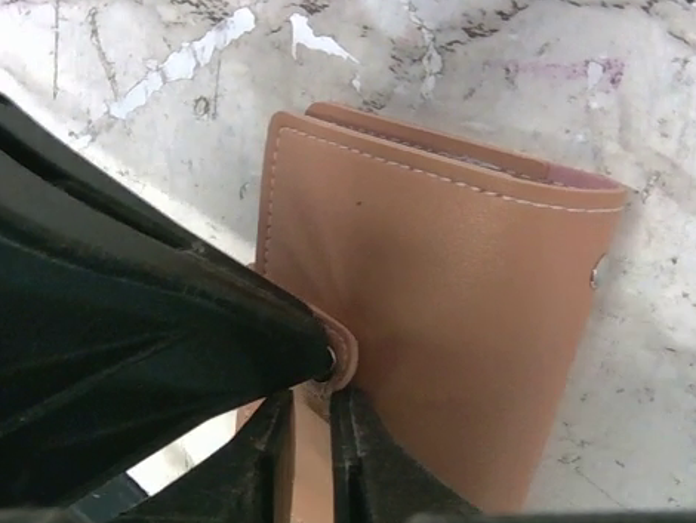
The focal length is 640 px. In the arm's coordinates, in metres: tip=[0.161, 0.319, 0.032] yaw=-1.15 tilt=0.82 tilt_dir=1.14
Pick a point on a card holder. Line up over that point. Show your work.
Card holder: at (455, 289)
Where the gripper would land: (367, 371)
Offset right in the picture: about 0.034 m
Offset up in the picture: about 0.031 m
Picture right, in the arm's axes = (cos(yaw), sin(yaw)) = (cos(-1.15), sin(-1.15)) = (0.408, -0.913)
Picture up, in the arm's axes = (-sin(yaw), cos(yaw)) = (0.913, 0.408)
Move = offset right * picture right + offset up * picture up = 0.034 * (0.408, -0.913) + 0.031 * (0.913, 0.408) = (0.042, -0.018) m
Target = tip + move = (0.161, 0.319) + (0.042, -0.018) = (0.203, 0.301) m
Length of the move = sqrt(0.042^2 + (-0.018)^2) = 0.046 m
Lined up before moving (within 0.02 m)? 0.046 >= 0.02, so no
